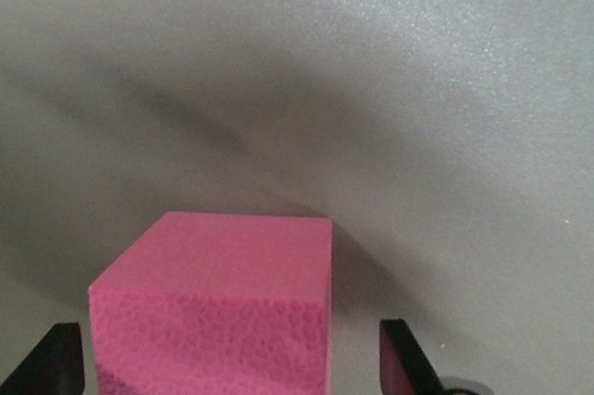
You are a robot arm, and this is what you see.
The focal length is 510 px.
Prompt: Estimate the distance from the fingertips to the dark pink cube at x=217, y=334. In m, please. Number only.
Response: 0.044

